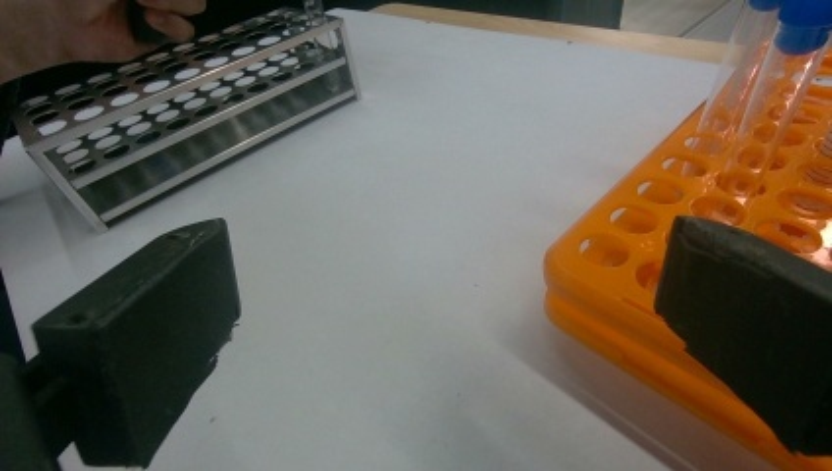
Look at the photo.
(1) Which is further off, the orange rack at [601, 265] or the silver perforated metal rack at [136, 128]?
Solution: The silver perforated metal rack
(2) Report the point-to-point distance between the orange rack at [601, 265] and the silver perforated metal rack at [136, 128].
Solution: About 0.338 m
